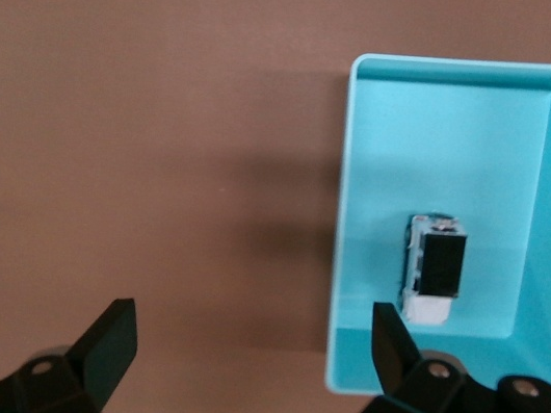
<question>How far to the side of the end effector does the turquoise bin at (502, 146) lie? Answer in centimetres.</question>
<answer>25.8 cm right.</answer>
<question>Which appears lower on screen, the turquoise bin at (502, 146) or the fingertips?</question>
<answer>The fingertips.</answer>
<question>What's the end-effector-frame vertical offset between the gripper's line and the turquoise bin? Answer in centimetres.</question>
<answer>4.9 cm up.</answer>
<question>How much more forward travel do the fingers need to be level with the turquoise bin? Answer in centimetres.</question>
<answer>28.9 cm.</answer>
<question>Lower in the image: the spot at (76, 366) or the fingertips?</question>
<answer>The spot at (76, 366).</answer>
